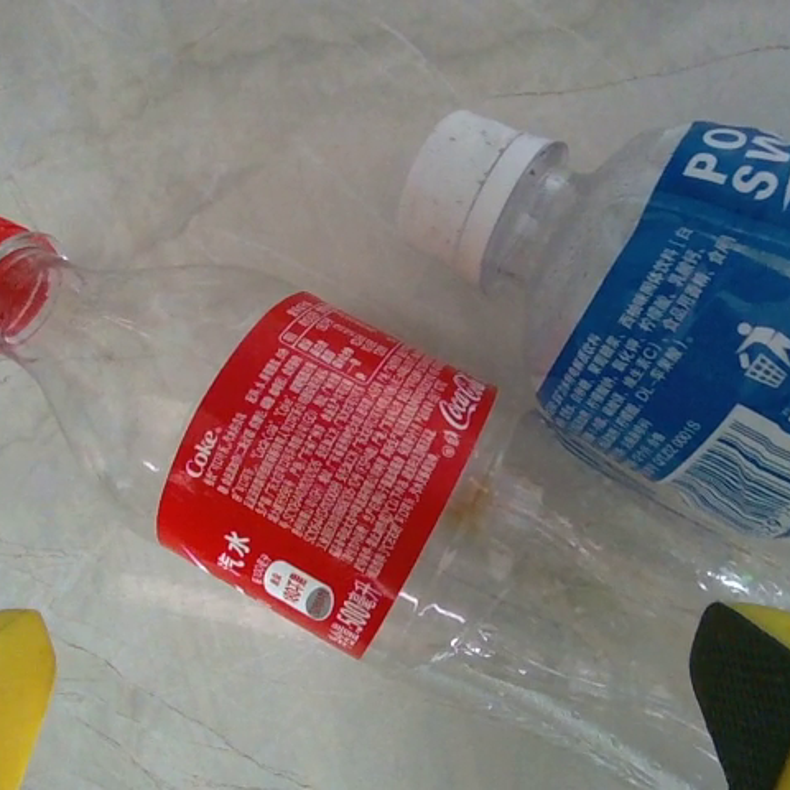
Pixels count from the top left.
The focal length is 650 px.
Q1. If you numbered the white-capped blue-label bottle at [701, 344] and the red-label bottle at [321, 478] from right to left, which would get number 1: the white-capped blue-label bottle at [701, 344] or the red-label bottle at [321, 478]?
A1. the white-capped blue-label bottle

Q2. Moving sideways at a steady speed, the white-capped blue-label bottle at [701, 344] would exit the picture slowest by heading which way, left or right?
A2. left

